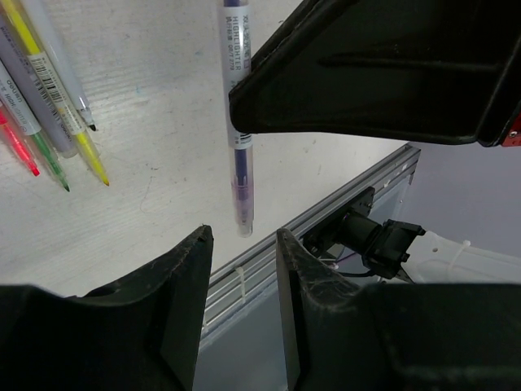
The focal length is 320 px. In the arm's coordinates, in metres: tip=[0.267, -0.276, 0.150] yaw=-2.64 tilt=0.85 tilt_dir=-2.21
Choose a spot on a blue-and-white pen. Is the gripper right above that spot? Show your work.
Blue-and-white pen: pixel (238, 12)
Going straight down, the gripper lands at: (113, 150)
Error right in the image ≈ -0.007 m, ignoring height (the point only appears right of the landing spot because of the viewpoint)
Error up in the image ≈ 0.091 m
Image right, in the arm's axes = (cos(yaw), sin(yaw)) = (cos(-2.64), sin(-2.64)) = (-0.877, -0.481)
Image up, in the arm's axes = (-sin(yaw), cos(yaw)) = (0.481, -0.877)
Move = error right * image right + error up * image up = -0.007 * (-0.877, -0.481) + 0.091 * (0.481, -0.877) = (0.050, -0.076) m
Goal = tip + move = (0.267, -0.276) + (0.050, -0.076) = (0.317, -0.352) m
Distance to move = sqrt(0.050^2 + (-0.076)^2) = 0.091 m
Lined up (within 0.02 m)? 0.091 >= 0.02, so no
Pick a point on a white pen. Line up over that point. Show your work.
White pen: pixel (33, 14)
Going straight down, the gripper lands at: (113, 150)
Error right in the image ≈ -0.024 m
Error up in the image ≈ 0.086 m
Image right, in the arm's axes = (cos(yaw), sin(yaw)) = (cos(-2.64), sin(-2.64)) = (-0.877, -0.481)
Image up, in the arm's axes = (-sin(yaw), cos(yaw)) = (0.481, -0.877)
Move = error right * image right + error up * image up = -0.024 * (-0.877, -0.481) + 0.086 * (0.481, -0.877) = (0.062, -0.064) m
Goal = tip + move = (0.267, -0.276) + (0.062, -0.064) = (0.329, -0.340) m
Distance to move = sqrt(0.062^2 + (-0.064)^2) = 0.089 m
Lined up to begin with (within 0.02 m)? 0.089 >= 0.02, so no
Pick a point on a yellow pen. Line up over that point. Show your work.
Yellow pen: pixel (44, 68)
Going straight down, the gripper lands at: (113, 150)
Error right in the image ≈ -0.029 m
Error up in the image ≈ 0.061 m
Image right, in the arm's axes = (cos(yaw), sin(yaw)) = (cos(-2.64), sin(-2.64)) = (-0.877, -0.481)
Image up, in the arm's axes = (-sin(yaw), cos(yaw)) = (0.481, -0.877)
Move = error right * image right + error up * image up = -0.029 * (-0.877, -0.481) + 0.061 * (0.481, -0.877) = (0.055, -0.040) m
Goal = tip + move = (0.267, -0.276) + (0.055, -0.040) = (0.322, -0.316) m
Distance to move = sqrt(0.055^2 + (-0.040)^2) = 0.068 m
Lined up to begin with (within 0.02 m)? 0.068 >= 0.02, so no
